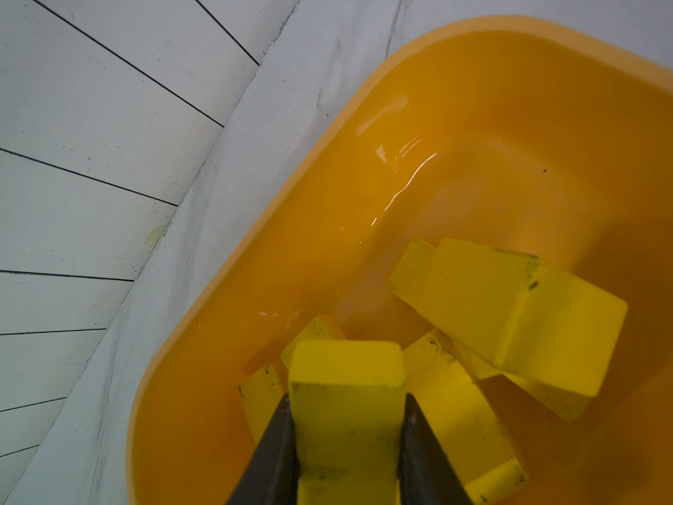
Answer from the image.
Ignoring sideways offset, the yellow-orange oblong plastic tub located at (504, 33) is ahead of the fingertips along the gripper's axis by 0.062 m.
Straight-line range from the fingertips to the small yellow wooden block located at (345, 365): 0.027 m.
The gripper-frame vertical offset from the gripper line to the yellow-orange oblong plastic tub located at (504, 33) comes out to 0.099 m up.
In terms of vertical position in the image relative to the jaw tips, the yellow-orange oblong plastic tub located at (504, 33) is further up.
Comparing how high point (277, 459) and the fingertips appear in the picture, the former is lower.
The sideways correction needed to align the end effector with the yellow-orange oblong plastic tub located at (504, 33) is 0.057 m to the right.
